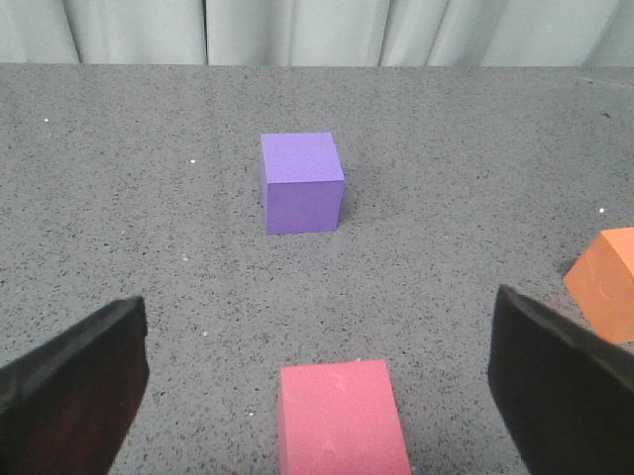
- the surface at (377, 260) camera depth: 400 mm
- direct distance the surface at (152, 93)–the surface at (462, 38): 379 mm
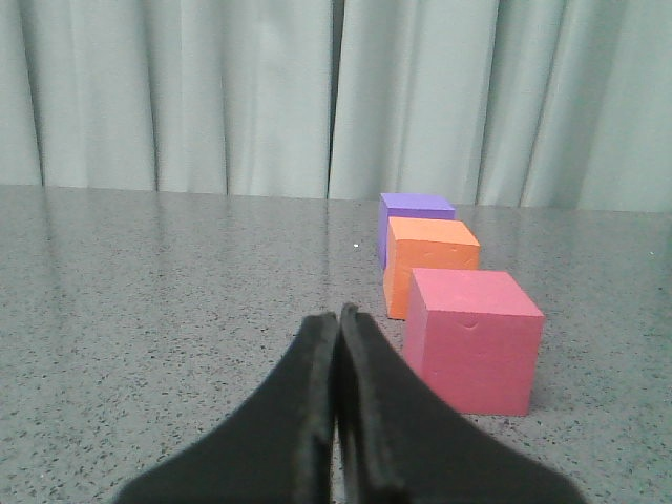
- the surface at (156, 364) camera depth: 310 mm
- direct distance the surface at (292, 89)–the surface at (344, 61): 79 mm
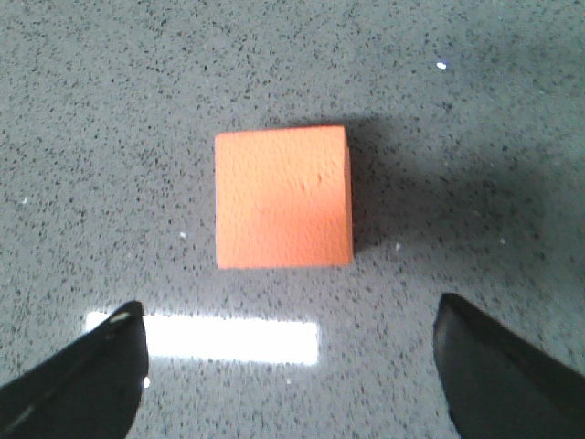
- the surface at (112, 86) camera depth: 282 mm
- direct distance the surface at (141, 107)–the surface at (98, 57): 44 mm
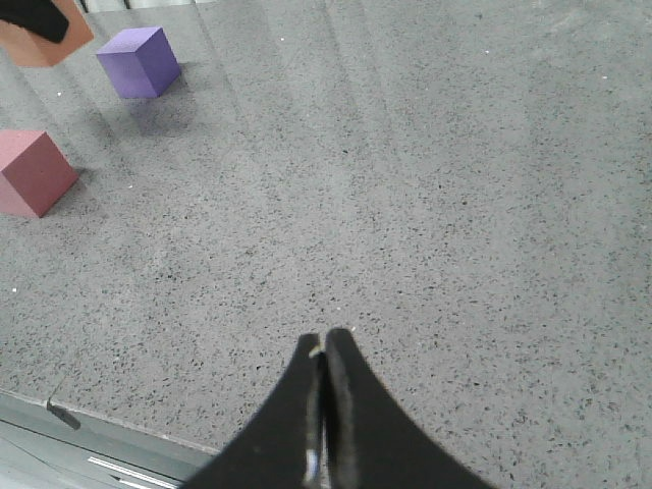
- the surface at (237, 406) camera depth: 302 mm
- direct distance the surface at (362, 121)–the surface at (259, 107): 126 mm
